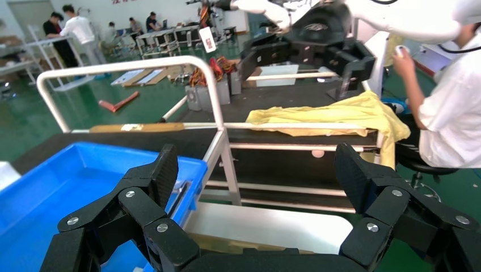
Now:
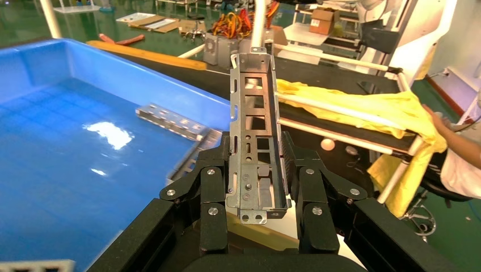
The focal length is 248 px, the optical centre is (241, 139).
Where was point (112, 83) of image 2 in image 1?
[113, 165]
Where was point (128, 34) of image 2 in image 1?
[124, 94]
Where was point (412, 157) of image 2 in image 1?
[379, 149]
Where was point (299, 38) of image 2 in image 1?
hidden
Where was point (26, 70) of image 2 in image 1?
[54, 173]
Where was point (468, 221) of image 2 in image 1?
[475, 188]
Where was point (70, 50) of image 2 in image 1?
[81, 150]
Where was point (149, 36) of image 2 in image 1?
[143, 90]
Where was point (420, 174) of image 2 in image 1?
[390, 161]
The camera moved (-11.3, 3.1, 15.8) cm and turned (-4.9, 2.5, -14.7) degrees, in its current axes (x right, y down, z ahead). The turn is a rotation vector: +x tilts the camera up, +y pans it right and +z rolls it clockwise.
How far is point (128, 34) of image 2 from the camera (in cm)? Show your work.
Same point in image 1: (124, 94)
Lens distortion: small
With the camera's turn undone = (124, 94) rotated by (4.9, -2.5, 14.7) degrees = (126, 39)
Parallax in y = 39 − 34 = 5 px, too small to triangulate
Depth by eye ≈ 391.8 cm
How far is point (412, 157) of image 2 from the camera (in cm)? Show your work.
Same point in image 1: (379, 149)
Lens distortion: small
With the camera's turn undone = (379, 149) rotated by (4.9, -2.5, 14.7) degrees = (360, 160)
Parallax in x = 360 − 412 = -52 px
Pixels from centre = 360 − 241 = 119 px
Depth = (focal length × move right − pixels from centre × move ahead) / parallax = (248 × (-11.3) − 119 × 15.8) / (-52) = (-2802.4 − 1880.2) / (-52) = -4682.6 / (-52) = 90.1 cm
